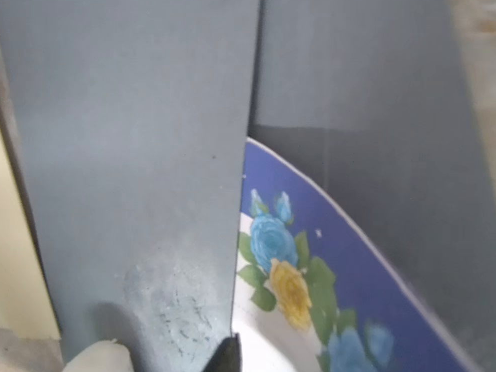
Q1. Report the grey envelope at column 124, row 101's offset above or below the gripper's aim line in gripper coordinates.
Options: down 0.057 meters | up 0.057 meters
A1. up 0.057 meters

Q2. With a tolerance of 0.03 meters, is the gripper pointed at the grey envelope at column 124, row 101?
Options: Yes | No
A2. No

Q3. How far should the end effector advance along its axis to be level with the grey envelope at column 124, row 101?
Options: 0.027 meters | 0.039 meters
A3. 0.039 meters

